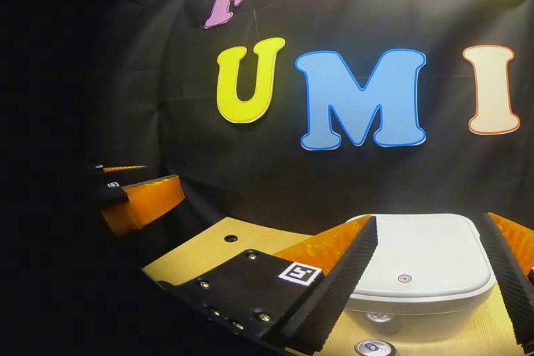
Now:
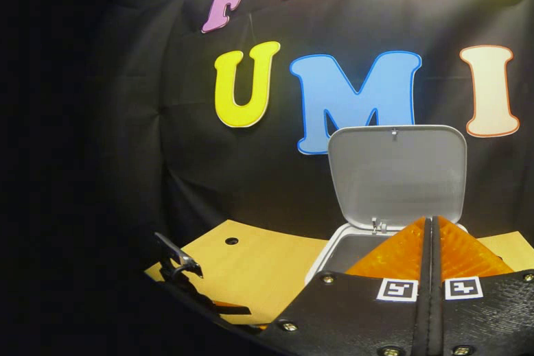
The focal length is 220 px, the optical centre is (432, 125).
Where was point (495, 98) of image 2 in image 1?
[497, 96]
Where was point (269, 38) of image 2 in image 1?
[273, 34]
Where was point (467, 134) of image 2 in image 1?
[469, 132]
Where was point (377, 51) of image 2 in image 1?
[382, 48]
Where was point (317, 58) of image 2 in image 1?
[322, 55]
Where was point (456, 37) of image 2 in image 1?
[459, 36]
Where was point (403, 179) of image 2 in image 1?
moved
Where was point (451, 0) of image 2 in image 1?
[454, 0]
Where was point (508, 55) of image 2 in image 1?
[510, 55]
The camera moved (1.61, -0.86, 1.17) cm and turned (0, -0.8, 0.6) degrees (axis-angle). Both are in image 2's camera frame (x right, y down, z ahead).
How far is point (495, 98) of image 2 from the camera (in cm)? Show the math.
Match in image 1: (497, 96)
Lens distortion: too large to triangulate
Depth by eye ≈ 62.7 cm
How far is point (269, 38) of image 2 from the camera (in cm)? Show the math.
Match in image 1: (273, 34)
Lens distortion: too large to triangulate
Depth by eye ≈ 48.1 cm
